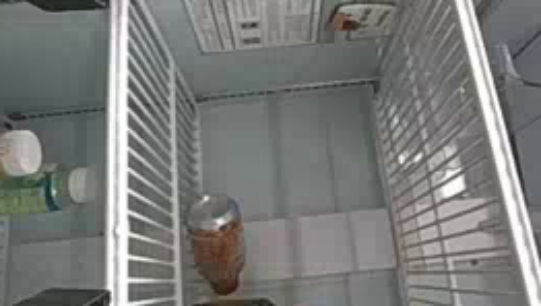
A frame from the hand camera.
Give me the range from the camera to the surface at (98,32).
About 504 millimeters.

Give me the range from the camera to the surface at (145,259).
About 391 millimeters.

Give me the range from the camera to the surface at (298,104).
About 729 millimeters.

